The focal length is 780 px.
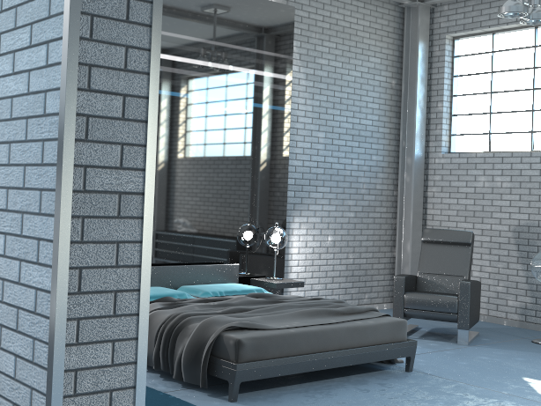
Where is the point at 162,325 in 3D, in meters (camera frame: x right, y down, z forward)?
(-0.80, 0.91, 5.80)

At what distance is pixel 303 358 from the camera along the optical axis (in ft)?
18.4

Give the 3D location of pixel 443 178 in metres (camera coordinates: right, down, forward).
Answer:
(2.16, -0.31, 9.97)

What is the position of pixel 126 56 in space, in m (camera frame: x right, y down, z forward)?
(-0.42, -0.43, 2.25)

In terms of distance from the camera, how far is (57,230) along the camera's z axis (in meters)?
2.13

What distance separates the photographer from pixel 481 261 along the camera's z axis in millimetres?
9559

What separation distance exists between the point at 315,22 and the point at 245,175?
2.16 metres

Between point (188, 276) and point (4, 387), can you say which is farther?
point (188, 276)

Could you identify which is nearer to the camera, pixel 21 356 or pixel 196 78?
pixel 21 356

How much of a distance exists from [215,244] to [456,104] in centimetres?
394

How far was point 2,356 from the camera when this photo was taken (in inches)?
94.2

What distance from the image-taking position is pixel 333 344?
588 centimetres

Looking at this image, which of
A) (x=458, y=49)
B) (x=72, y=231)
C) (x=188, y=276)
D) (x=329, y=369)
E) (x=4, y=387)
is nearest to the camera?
(x=72, y=231)

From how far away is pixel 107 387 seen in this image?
225 cm

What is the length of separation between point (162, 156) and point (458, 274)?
3368 millimetres

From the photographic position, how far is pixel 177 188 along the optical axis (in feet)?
25.3

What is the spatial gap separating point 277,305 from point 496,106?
466 cm

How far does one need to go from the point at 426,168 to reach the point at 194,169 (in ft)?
11.8

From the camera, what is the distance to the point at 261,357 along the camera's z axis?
213 inches

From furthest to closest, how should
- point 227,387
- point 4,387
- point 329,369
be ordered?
point 329,369 > point 227,387 > point 4,387

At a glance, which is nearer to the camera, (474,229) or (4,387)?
(4,387)

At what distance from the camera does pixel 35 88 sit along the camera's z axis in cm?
227

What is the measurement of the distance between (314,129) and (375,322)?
3.43 m
